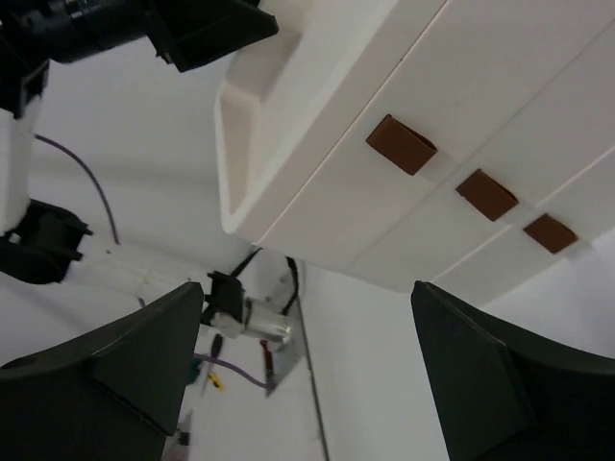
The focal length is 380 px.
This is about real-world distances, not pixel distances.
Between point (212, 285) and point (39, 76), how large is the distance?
353 millimetres

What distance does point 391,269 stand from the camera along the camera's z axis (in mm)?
310

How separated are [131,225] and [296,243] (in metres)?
0.746

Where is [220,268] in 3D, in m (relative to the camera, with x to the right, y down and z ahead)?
(-0.258, 0.091, 1.039)

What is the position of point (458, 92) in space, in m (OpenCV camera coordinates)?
(0.076, -0.075, 0.197)

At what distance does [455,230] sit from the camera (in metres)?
0.276

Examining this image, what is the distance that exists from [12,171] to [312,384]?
45.9 cm

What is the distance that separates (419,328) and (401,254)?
0.159 m

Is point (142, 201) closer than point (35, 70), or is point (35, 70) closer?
point (35, 70)

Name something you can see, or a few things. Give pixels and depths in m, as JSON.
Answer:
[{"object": "small brown handle", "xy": [401, 144], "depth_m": 0.209}]

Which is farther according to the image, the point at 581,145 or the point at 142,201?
the point at 142,201

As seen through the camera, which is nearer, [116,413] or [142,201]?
[116,413]

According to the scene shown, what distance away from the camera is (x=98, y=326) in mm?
1086

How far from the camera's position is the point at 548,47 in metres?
0.183

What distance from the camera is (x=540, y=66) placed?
0.620ft

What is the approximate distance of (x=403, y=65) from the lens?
7.25 inches

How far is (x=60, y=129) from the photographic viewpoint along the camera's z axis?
0.726 m

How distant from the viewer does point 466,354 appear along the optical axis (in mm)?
98
